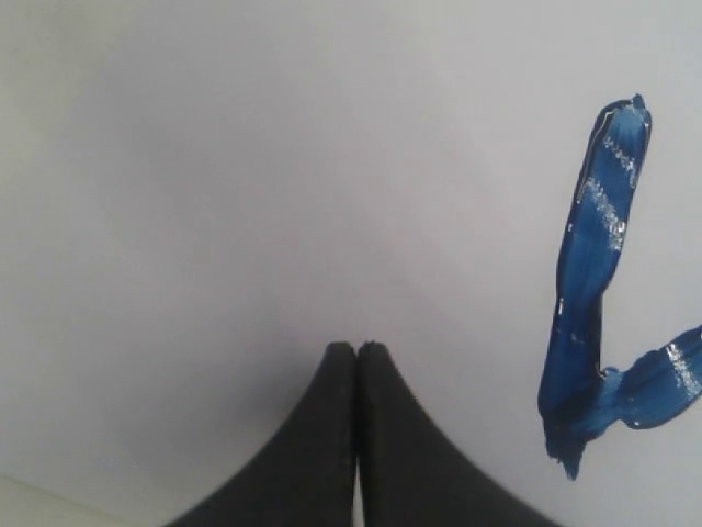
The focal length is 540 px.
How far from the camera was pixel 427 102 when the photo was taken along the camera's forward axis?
14.3 centimetres

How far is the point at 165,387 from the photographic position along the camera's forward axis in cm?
11.3

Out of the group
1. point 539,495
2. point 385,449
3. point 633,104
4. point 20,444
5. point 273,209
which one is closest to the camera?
point 385,449

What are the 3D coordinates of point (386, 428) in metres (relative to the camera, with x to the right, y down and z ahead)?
(0.006, 0.029, 0.082)

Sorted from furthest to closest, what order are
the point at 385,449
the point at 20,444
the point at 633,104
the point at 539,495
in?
the point at 633,104 → the point at 539,495 → the point at 20,444 → the point at 385,449

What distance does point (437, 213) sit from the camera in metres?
0.142

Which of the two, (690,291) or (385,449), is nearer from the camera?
(385,449)

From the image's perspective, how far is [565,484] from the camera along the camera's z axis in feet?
0.496

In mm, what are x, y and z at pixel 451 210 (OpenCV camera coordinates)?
(27, -8, 143)

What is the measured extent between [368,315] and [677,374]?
109mm

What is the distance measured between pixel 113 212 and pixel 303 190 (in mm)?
41

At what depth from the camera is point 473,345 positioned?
14.3 cm

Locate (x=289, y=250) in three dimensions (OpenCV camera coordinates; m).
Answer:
(-0.014, 0.003, 0.125)

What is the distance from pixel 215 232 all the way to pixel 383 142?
4.8cm

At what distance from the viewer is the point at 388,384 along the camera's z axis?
9.6 cm

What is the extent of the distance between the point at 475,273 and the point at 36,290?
0.335 ft

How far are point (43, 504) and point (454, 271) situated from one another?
0.103 meters

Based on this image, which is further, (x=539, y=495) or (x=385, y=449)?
(x=539, y=495)

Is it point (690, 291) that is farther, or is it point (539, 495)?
point (690, 291)

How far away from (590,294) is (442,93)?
7.4 centimetres

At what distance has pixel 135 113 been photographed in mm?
114

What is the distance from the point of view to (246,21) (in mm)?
125

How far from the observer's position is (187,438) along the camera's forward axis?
0.372 ft
